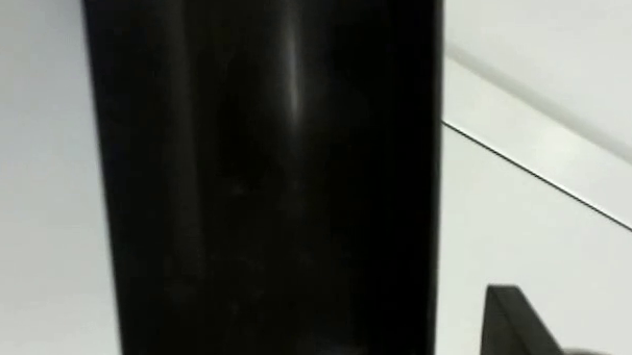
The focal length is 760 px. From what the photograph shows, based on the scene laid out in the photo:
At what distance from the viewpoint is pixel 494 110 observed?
659 mm

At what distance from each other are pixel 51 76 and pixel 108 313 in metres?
0.20

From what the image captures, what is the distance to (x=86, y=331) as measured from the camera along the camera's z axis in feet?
2.15

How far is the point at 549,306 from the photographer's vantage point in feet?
2.25

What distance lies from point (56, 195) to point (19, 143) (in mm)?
51

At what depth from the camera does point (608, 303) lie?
0.68m

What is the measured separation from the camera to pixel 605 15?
0.65 metres

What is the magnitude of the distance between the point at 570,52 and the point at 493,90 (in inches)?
2.73

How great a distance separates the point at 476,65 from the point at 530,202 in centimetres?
12.8

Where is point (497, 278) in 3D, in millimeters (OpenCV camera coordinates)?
(162, 91, 680)

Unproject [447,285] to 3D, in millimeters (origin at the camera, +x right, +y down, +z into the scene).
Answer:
(118, 98, 682)

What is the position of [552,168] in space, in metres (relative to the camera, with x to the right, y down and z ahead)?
(0.203, -0.007, 0.666)

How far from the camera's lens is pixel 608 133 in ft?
2.18

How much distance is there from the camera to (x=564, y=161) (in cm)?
66.5

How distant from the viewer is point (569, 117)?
0.66m

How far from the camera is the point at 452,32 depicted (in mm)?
653
